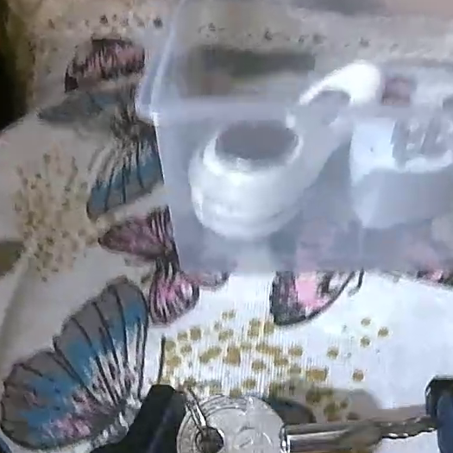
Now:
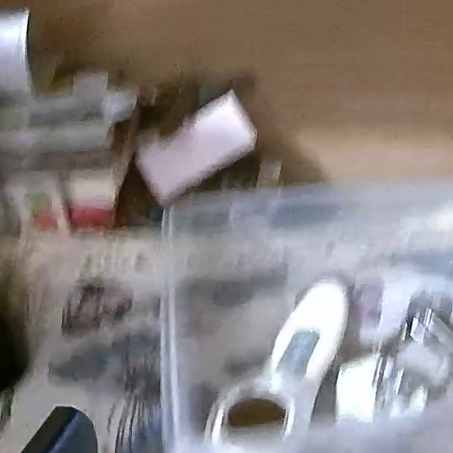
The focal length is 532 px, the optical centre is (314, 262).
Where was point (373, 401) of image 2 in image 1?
[392, 153]
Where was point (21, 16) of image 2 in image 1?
out of view
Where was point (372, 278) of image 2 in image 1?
[407, 73]
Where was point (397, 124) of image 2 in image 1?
out of view
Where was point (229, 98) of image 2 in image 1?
out of view
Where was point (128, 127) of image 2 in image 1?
out of view
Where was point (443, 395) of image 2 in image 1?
out of view
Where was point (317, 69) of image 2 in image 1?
out of view
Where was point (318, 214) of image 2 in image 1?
out of view
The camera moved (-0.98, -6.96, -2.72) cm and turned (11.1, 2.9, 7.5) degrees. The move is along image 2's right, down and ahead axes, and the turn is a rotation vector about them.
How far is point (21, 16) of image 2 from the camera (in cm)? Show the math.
In image 1: out of view, so can't triangulate
Depth by eye ~ 21.6 cm
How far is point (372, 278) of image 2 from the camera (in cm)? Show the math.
In image 1: (407, 73)
Lens distortion: too large to triangulate
Depth by eye ~ 35.7 cm
